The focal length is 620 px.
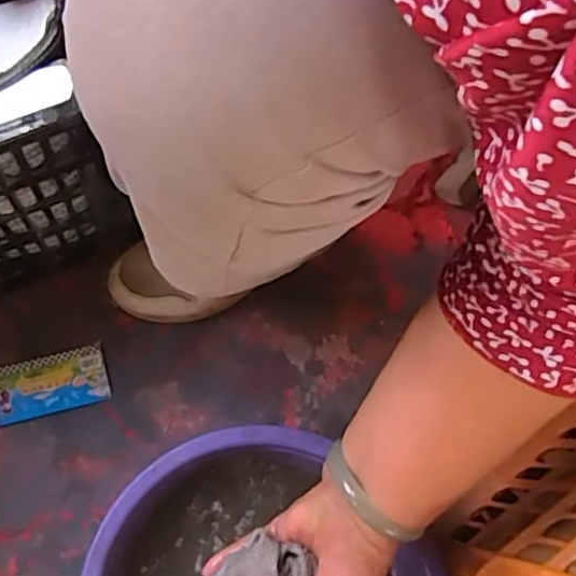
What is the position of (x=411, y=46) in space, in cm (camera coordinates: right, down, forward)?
(3.5, -7.2, 20.0)

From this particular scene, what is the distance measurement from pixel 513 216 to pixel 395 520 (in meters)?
0.24

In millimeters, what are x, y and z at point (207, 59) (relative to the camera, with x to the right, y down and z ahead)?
(-24, -66, 181)

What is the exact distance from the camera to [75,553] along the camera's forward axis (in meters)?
0.57

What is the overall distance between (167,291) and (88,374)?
0.12 m

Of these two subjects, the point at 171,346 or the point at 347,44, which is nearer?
the point at 347,44

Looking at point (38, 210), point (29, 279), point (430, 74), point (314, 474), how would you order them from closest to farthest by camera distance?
1. point (430, 74)
2. point (38, 210)
3. point (314, 474)
4. point (29, 279)

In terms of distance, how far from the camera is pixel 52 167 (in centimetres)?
45.1

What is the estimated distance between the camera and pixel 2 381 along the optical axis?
0.58 metres

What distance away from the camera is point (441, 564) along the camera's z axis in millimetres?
539

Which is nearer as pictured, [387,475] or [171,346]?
[387,475]

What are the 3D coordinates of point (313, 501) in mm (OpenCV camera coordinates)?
(15, 146, 431)

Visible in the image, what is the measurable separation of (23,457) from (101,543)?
156 mm

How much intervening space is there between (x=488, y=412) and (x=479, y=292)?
6.7cm

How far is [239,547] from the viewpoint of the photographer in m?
0.45

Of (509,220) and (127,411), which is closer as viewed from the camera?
(509,220)

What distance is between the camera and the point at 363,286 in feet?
2.24

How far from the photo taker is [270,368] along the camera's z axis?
645 millimetres

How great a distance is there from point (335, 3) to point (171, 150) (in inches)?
2.49

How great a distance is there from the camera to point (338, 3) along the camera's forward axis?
18.3 centimetres

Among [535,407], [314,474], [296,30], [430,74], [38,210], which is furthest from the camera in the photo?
[314,474]

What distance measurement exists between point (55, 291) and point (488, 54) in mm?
544

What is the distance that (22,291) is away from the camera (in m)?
0.61
